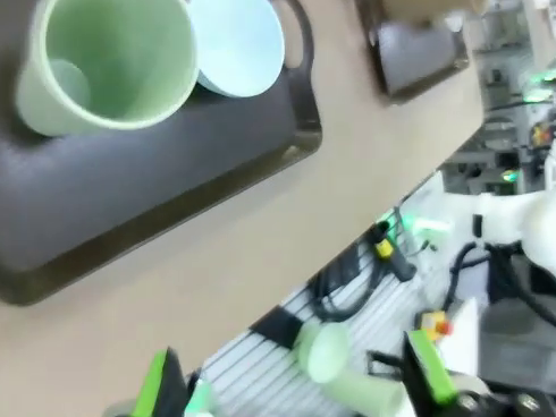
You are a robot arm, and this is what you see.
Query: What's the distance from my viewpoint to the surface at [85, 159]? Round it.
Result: 32 cm
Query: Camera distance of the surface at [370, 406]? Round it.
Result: 70 cm
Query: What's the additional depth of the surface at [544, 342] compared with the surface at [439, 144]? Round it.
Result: 226 cm
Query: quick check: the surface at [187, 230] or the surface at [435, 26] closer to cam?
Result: the surface at [187, 230]
